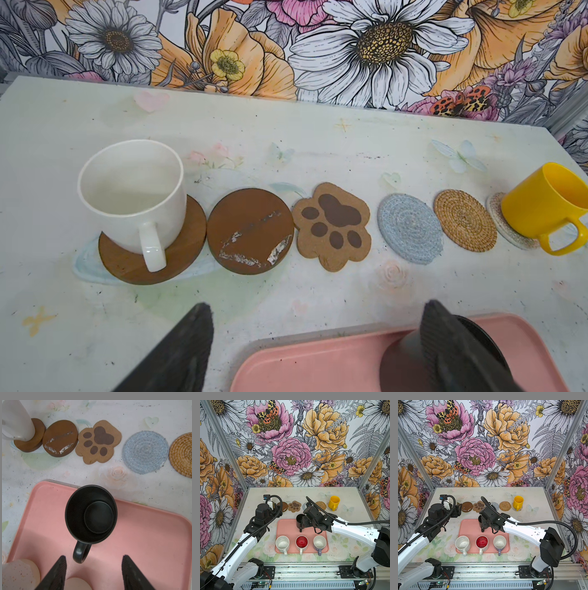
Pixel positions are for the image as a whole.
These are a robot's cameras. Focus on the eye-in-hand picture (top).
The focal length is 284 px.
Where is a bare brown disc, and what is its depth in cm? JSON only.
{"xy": [250, 229], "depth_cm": 35.9}
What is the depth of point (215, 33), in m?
0.469
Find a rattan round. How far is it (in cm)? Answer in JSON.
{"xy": [464, 219], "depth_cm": 46.9}
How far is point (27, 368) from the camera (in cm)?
24.4
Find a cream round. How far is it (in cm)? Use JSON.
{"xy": [501, 222], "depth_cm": 48.4}
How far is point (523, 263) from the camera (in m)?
0.448
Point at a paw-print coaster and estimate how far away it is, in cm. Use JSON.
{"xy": [331, 226], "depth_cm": 39.7}
